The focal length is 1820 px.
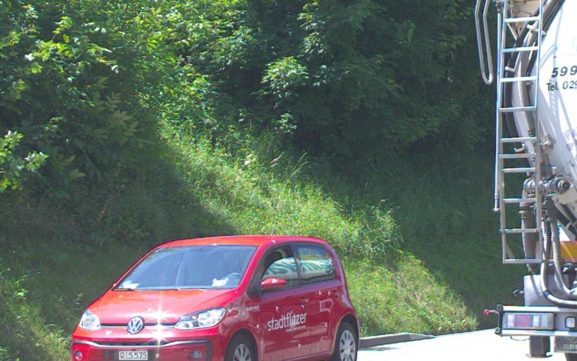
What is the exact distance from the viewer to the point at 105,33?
939 inches

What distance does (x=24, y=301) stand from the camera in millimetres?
20244

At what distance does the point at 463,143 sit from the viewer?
36303mm

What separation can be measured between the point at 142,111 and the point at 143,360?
8.56 metres

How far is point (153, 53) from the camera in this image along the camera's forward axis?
23624mm

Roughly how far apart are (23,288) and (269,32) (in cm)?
1191

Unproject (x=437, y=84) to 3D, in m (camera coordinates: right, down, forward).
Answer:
(2.82, -1.80, 34.50)

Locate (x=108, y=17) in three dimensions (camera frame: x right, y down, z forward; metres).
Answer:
(-2.38, -2.14, 24.19)

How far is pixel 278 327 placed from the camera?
1691 centimetres

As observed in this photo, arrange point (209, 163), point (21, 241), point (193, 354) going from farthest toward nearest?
point (209, 163), point (21, 241), point (193, 354)

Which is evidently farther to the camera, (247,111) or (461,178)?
(461,178)

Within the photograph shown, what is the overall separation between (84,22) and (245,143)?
6423mm

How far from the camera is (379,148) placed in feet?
106

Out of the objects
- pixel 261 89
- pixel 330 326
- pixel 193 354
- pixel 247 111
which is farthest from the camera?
pixel 261 89

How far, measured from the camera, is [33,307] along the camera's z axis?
66.5 feet

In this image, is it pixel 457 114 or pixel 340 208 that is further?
pixel 457 114

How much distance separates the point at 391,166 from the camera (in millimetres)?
34935

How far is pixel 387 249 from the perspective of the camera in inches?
1171

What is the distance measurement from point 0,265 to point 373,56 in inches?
549

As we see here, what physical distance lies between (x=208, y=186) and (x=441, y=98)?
362 inches

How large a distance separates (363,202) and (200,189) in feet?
15.8

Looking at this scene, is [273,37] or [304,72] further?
[273,37]

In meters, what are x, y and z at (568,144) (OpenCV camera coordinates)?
(2.34, -0.30, 15.24)
